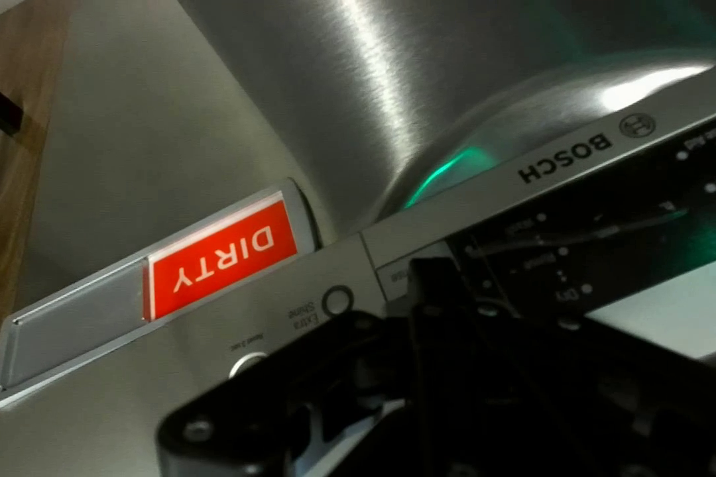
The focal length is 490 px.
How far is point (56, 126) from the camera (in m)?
0.375
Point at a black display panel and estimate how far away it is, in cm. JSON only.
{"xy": [617, 212], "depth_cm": 17.0}
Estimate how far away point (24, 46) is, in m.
0.554
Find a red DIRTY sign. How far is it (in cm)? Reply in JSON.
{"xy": [222, 256], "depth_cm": 23.2}
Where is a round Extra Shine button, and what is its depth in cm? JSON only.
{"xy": [337, 300], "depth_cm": 18.9}
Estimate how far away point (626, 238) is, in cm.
16.6
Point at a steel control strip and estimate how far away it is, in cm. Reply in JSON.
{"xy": [496, 191], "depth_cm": 18.7}
